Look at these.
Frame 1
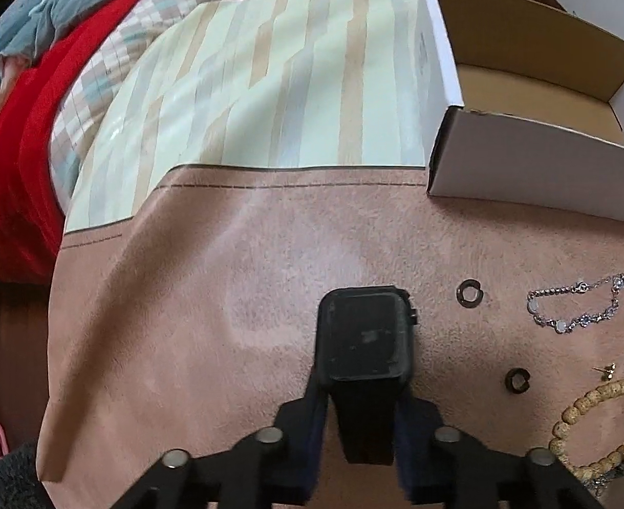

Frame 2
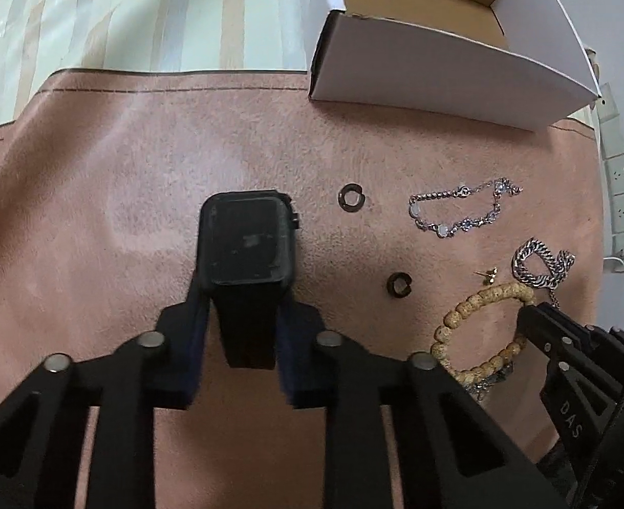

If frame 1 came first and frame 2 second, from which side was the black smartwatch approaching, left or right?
right

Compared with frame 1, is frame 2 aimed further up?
no

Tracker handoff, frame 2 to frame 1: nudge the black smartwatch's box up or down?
down

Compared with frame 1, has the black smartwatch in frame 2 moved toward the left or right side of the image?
left

